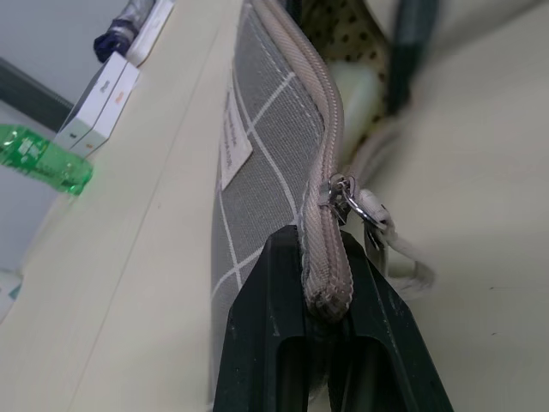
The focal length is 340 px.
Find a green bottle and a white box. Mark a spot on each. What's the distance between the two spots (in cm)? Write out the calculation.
Green bottle: at (26, 152), depth ≈ 43.2 cm
White box: at (104, 126), depth ≈ 52.0 cm
Offset in the image plane ≈ 7.8 cm
Depth offset = 52.0 − 43.2 = 8.8 cm
Straight-line distance = √(offset in the image plane² + depth offset²) = √(7.8² + 8.8²) = 11.8 cm
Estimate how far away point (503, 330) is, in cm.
8.9
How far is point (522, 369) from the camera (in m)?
0.082
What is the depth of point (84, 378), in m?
0.232
